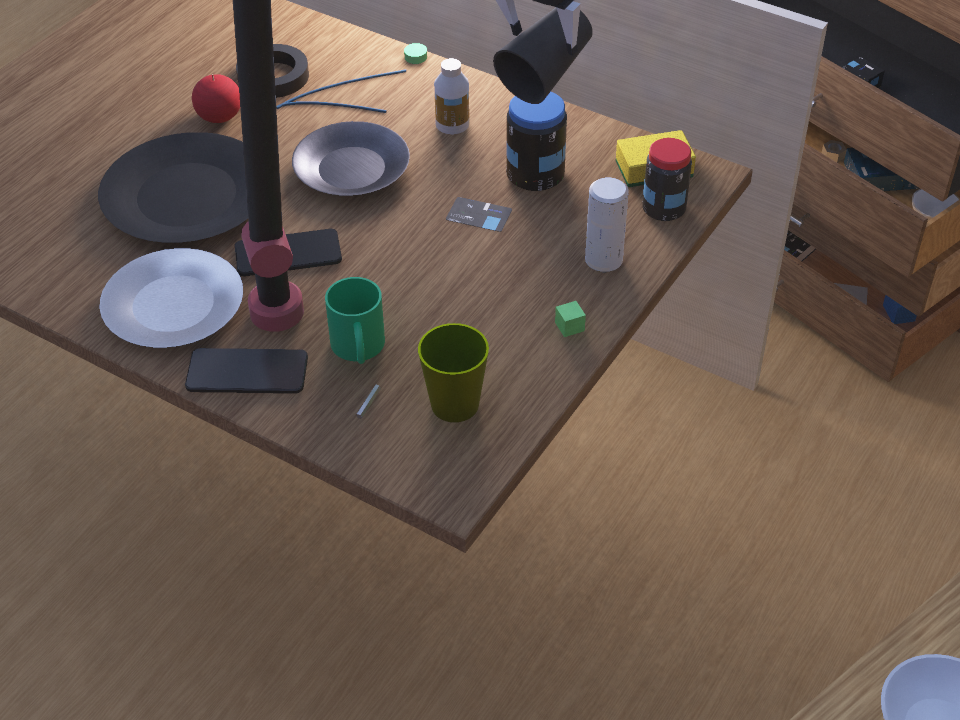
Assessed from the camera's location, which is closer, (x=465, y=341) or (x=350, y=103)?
(x=465, y=341)

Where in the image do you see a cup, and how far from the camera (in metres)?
(539,57), 1.779 metres

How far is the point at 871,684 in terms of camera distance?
49.63 inches

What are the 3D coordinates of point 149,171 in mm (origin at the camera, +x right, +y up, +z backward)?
(-497, 284, -2209)

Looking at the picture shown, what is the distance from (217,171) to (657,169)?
0.662 metres

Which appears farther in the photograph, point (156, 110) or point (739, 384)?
point (739, 384)

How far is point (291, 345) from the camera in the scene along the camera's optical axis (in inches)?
77.37

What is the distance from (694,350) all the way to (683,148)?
2.641 ft

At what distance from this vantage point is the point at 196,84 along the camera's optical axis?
227.0cm

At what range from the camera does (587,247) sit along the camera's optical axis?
2043 millimetres

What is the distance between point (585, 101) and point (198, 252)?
2.687 ft

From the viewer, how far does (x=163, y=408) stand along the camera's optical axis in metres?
2.778

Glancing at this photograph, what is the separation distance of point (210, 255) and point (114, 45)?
1.919ft

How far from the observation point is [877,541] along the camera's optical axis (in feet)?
8.376

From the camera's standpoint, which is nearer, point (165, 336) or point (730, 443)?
point (165, 336)

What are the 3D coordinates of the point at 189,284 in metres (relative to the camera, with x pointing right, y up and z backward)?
(-0.404, 0.105, -2.042)

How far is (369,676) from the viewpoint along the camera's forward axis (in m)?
2.376

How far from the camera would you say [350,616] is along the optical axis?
245.5 centimetres
